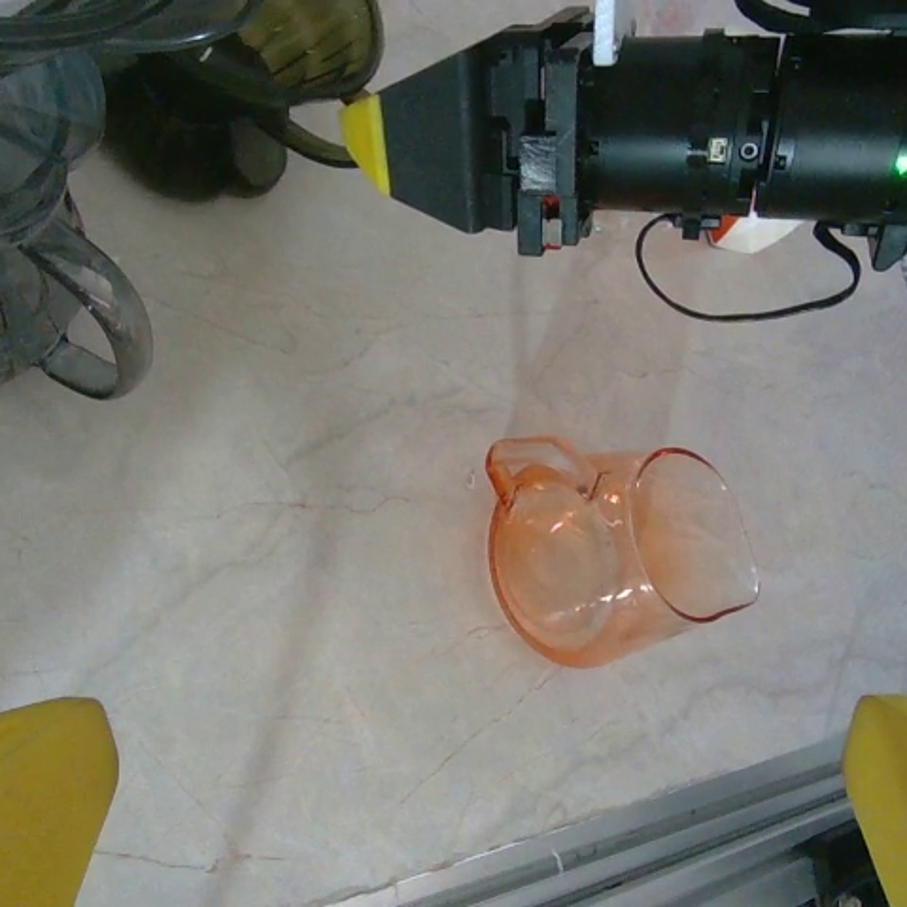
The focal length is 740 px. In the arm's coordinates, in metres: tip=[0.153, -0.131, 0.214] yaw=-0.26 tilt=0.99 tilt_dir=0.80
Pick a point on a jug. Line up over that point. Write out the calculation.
Jug: at (620, 552)
Going straight down, the gripper lands at: (112, 737)
Gap right in the image ≈ 0.154 m
Gap up in the image ≈ 0.066 m
Image right, in the arm's axes = (cos(yaw), sin(yaw)) = (cos(-0.26), sin(-0.26)) = (0.966, -0.257)
Image up, in the arm's axes = (-sin(yaw), cos(yaw)) = (0.257, 0.966)
Move = gap right · image right + gap up · image up = 0.154 · (0.966, -0.257) + 0.066 · (0.257, 0.966) = (0.166, 0.024) m
Goal = tip + move = (0.153, -0.131) + (0.166, 0.024) = (0.319, -0.107) m
Distance to move = √(0.166² + 0.024²) = 0.168 m
Already lined up (within 0.02 m)? 0.168 ≥ 0.02, so no
